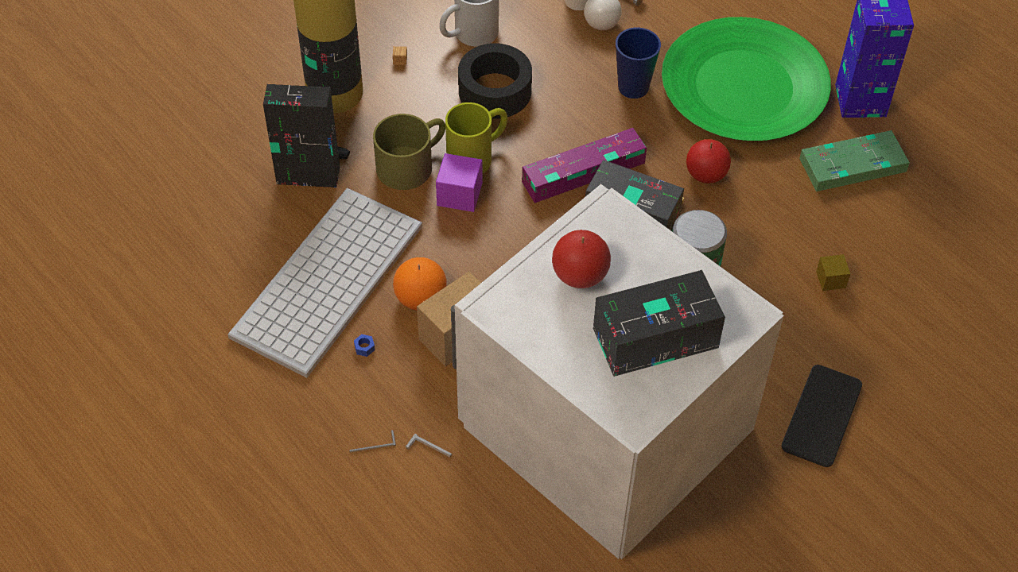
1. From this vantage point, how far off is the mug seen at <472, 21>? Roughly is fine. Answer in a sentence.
The distance from the camera to the mug seen at <472, 21> is 2.5 m.
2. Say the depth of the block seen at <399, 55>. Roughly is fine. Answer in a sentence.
Looking through the camera, the block seen at <399, 55> is about 2.5 m away.
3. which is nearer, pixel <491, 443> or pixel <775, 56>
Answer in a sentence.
Of pixel <491, 443> and pixel <775, 56>, nearest the camera position is pixel <491, 443>.
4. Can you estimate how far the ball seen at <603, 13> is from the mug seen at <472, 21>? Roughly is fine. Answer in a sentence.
The segment joining the mug seen at <472, 21> and the ball seen at <603, 13> has a length of 0.2 m.
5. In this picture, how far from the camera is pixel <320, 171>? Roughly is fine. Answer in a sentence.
From where the picture was taken, pixel <320, 171> is about 2.3 m away.
